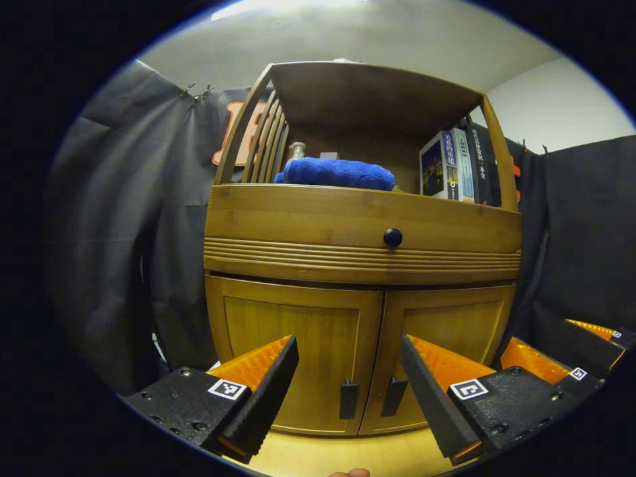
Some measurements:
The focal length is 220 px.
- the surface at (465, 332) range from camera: 26.3 centimeters
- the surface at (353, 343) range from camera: 28.0 centimeters
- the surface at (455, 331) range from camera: 26.5 centimeters
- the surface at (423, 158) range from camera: 48.8 centimeters
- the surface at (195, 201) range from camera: 62.2 centimeters
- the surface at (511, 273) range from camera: 23.8 centimeters
